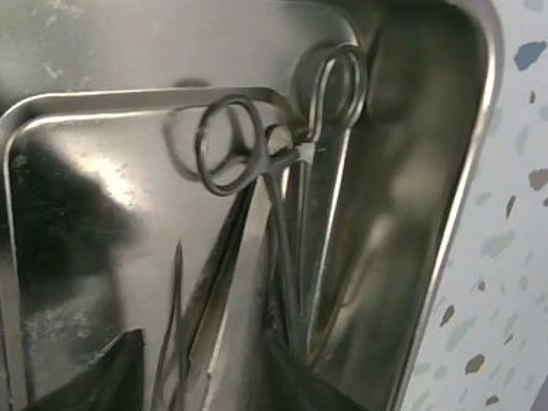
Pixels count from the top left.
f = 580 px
The side of the gripper that the scissors near (277, 150) is on is the right.
Along the gripper's pointing direction, the scissors near (277, 150) lies ahead of the fingertips by 0.07 m.
